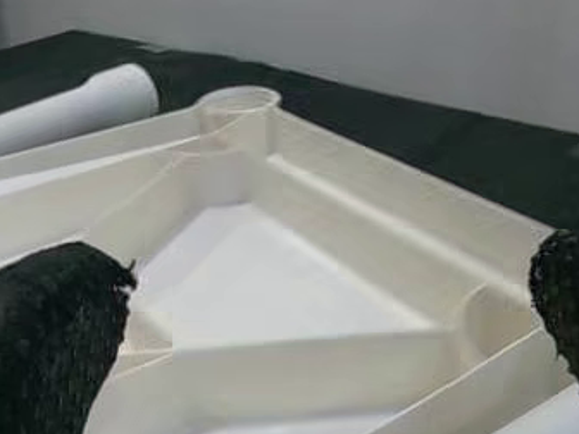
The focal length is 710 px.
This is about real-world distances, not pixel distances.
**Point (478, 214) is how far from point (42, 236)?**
approx. 0.195 metres

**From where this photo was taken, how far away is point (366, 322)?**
approx. 0.265 metres

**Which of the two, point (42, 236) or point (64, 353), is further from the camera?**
point (42, 236)

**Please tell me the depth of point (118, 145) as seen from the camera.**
approx. 0.370 metres

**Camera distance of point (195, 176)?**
approx. 0.354 metres

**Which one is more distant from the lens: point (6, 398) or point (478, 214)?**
point (478, 214)

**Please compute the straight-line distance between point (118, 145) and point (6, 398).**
approx. 0.318 metres

